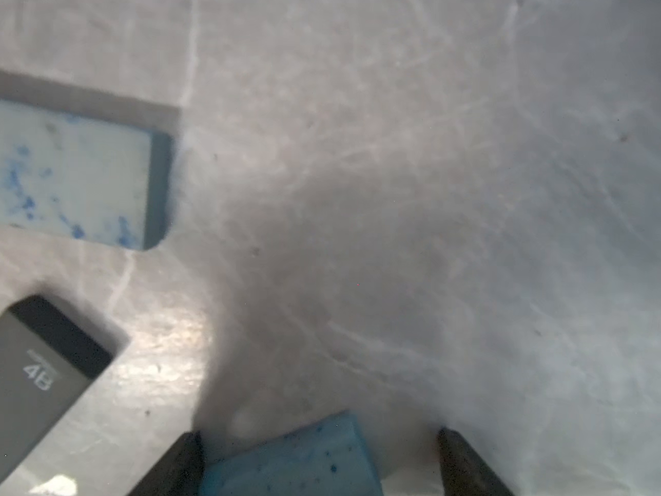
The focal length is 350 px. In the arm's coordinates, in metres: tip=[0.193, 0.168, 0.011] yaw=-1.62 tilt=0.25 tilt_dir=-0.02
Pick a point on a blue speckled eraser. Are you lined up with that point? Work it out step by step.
Blue speckled eraser: at (293, 487)
Going straight down, the gripper lands at: (323, 451)
Gap right in the image ≈ -0.008 m
Gap up in the image ≈ -0.004 m
Image right, in the arm's axes = (cos(yaw), sin(yaw)) = (cos(-1.62), sin(-1.62)) = (-0.049, -0.999)
Image up, in the arm's axes = (-sin(yaw), cos(yaw)) = (0.999, -0.049)
Move = gap right × image right + gap up × image up = -0.008 × (-0.049, -0.999) + (-0.004) × (0.999, -0.049) = (-0.004, 0.008) m
Goal = tip + move = (0.193, 0.168) + (-0.004, 0.008) = (0.189, 0.176) m
Distance to move = √((-0.004)² + 0.008²) = 0.009 m
Lined up (within 0.02 m)? 0.009 < 0.02, so yes
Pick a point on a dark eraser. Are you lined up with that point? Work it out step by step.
Dark eraser: at (11, 390)
Going straight down, the gripper lands at: (323, 451)
Gap right in the image ≈ -0.075 m
Gap up in the image ≈ 0.022 m
Image right, in the arm's axes = (cos(yaw), sin(yaw)) = (cos(-1.62), sin(-1.62)) = (-0.049, -0.999)
Image up, in the arm's axes = (-sin(yaw), cos(yaw)) = (0.999, -0.049)
Move = gap right × image right + gap up × image up = -0.075 × (-0.049, -0.999) + 0.022 × (0.999, -0.049) = (0.026, 0.074) m
Goal = tip + move = (0.193, 0.168) + (0.026, 0.074) = (0.219, 0.242) m
Distance to move = √(0.026² + 0.074²) = 0.078 m
Lined up (within 0.02 m)? 0.078 ≥ 0.02, so no
